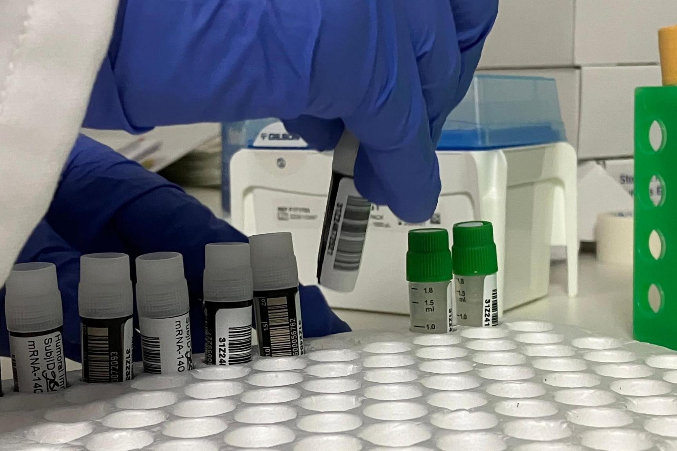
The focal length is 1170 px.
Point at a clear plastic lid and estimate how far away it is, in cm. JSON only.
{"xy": [505, 115], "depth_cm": 41.8}
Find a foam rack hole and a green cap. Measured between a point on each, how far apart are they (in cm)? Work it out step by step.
Foam rack hole: at (396, 433), depth ≈ 28.1 cm
Green cap: at (474, 249), depth ≈ 35.5 cm
Difference in the image plane ≈ 5.3 cm
Depth difference = 35.5 − 28.1 = 7.4 cm
Total distance = √(difference in the image plane² + depth difference²) = √(5.3² + 7.4²) = 9.1 cm
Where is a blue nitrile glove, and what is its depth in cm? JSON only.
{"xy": [136, 230], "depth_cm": 37.1}
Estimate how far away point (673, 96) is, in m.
0.352
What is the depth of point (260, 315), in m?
0.336
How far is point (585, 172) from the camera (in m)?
0.527
